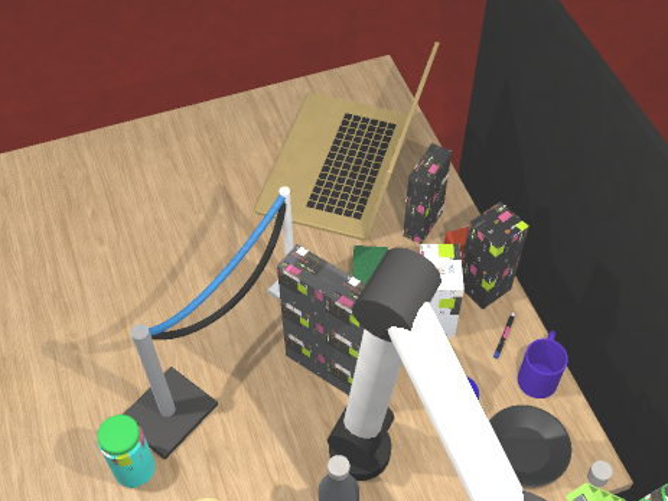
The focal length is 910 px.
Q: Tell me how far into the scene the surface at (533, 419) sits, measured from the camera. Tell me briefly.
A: 1.52 m or so.
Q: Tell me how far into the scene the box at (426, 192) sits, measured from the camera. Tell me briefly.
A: 1.62 m or so.
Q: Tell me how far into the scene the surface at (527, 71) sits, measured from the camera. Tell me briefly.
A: 1.95 m or so.
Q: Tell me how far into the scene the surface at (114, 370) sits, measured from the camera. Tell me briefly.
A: 1.59 m or so.
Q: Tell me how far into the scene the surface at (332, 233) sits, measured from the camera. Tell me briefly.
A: 1.76 m or so.
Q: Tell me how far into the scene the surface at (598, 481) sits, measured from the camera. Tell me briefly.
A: 1.44 m or so.
